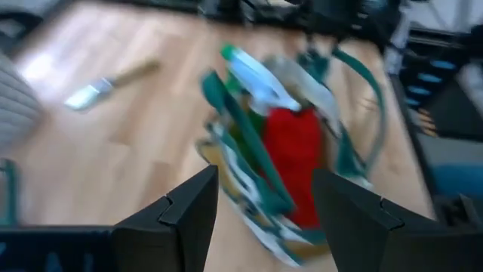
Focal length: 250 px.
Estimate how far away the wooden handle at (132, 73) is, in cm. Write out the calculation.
Physical size ≈ 9.7 cm
Endpoints: (112, 83), (158, 62)
Apparent size = √((158 − 112)² + (83 − 62)²) = 51 px
Distance from the camera = focal length × physical size / apparent size = 250 × 9.7 / 51 = 47.5 cm
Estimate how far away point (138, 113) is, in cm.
41.2
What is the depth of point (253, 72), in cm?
25.2
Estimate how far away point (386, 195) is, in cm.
36.0
